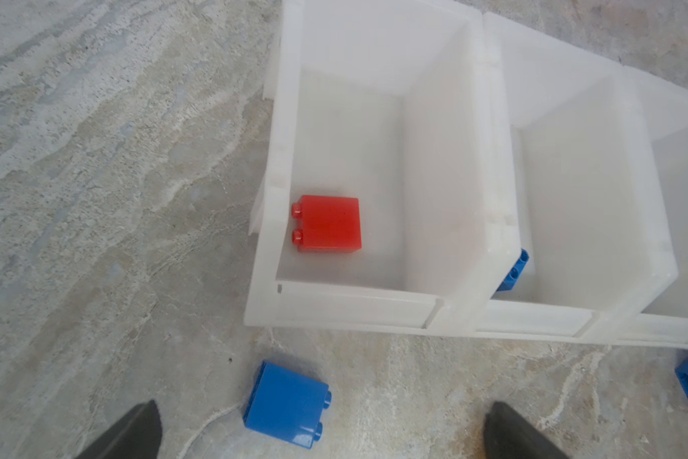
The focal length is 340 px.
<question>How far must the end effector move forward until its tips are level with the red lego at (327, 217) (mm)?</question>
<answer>126 millimeters</answer>
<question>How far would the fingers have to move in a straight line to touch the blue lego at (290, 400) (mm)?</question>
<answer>96 millimeters</answer>
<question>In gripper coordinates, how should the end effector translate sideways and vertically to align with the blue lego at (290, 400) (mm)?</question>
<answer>17 millimeters to the left and 74 millimeters down</answer>
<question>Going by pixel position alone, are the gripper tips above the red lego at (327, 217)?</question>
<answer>no</answer>
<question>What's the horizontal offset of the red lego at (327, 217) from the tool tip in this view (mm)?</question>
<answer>3 millimeters to the right</answer>
